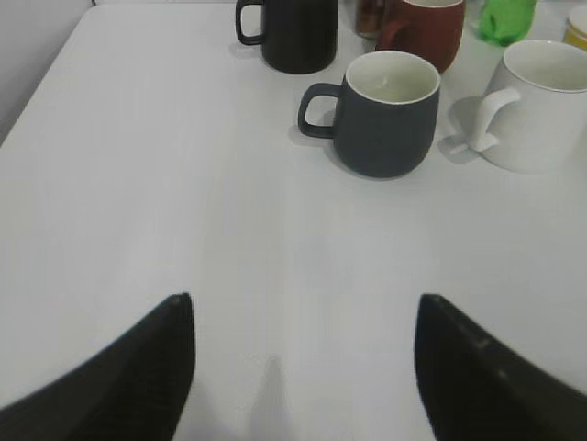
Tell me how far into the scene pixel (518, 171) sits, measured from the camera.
16.1 in.

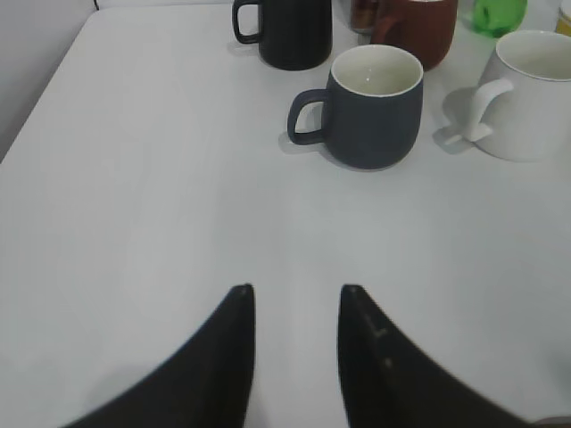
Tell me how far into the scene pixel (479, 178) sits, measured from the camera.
15.4 in.

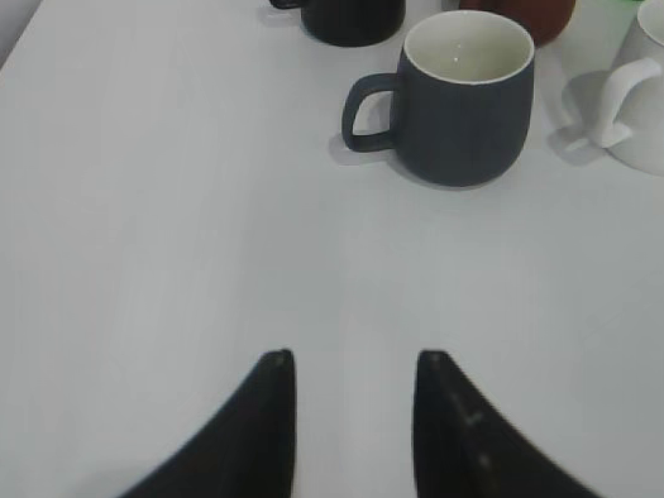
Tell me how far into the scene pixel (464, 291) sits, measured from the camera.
13.7 in.

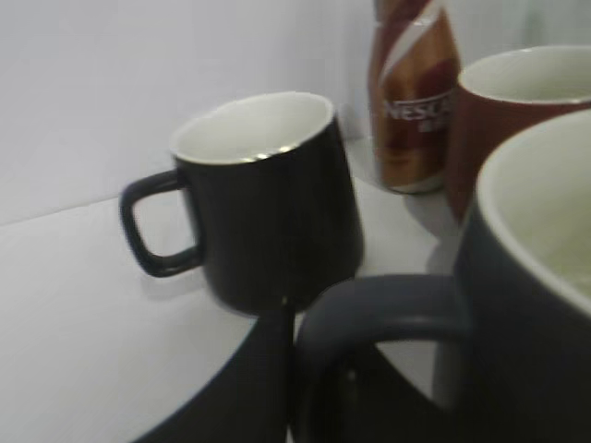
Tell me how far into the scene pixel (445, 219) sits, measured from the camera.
10.4 in.

